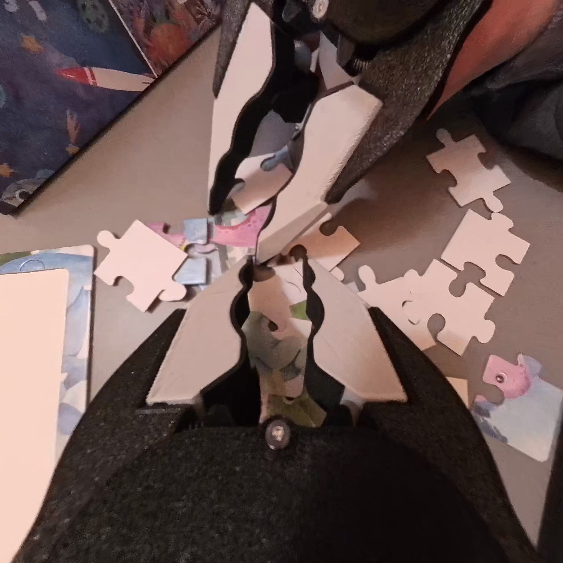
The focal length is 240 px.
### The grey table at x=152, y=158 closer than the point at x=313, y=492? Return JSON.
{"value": false}

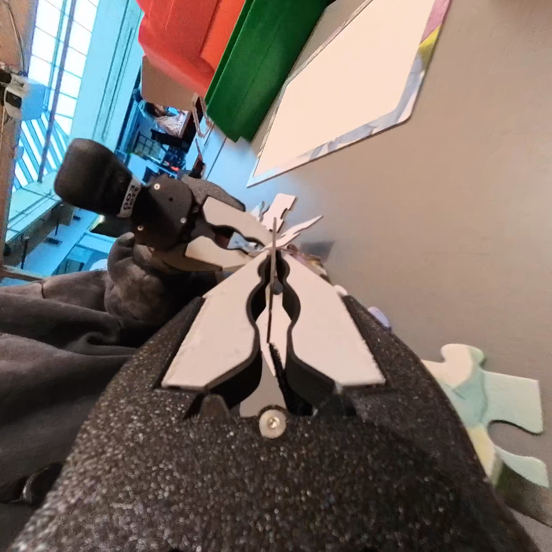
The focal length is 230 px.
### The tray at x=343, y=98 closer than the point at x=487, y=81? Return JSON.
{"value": false}

